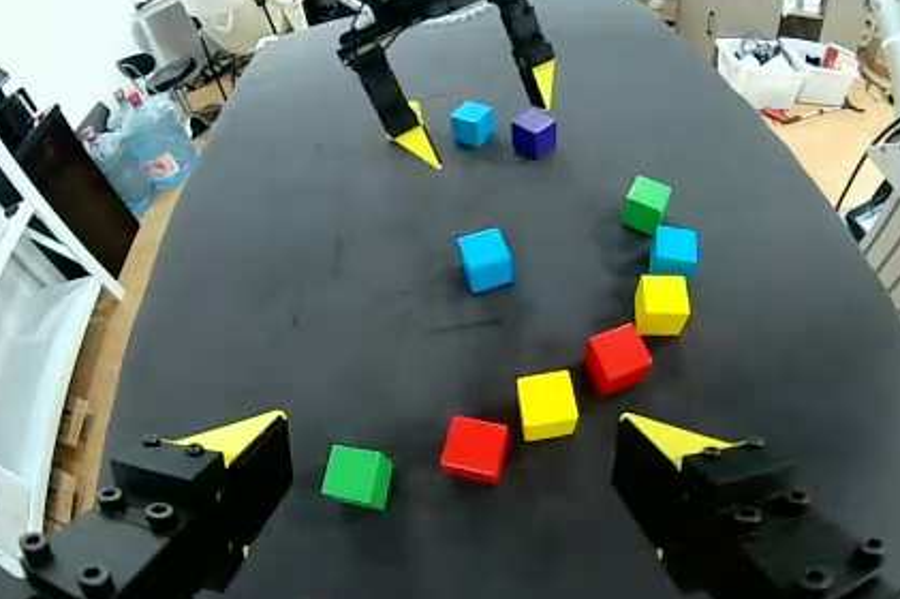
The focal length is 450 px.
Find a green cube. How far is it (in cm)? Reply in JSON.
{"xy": [355, 471], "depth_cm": 22.4}
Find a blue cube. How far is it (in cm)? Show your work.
Position in the image: (488, 266)
Opposite edges: (478, 231), (494, 287)
Size in the image = √((494 − 478)² + (287 − 231)²) = 58 px
Physical size ≈ 4.1 cm
Distance from the camera = focal length × physical size / size in the image = 450 × 4.1 / 58 = 31.8 cm
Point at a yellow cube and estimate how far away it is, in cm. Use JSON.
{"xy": [546, 394], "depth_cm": 23.9}
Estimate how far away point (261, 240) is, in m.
0.394
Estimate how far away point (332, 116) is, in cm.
51.5
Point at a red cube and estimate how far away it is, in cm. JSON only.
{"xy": [616, 354], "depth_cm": 24.7}
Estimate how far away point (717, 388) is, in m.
0.247
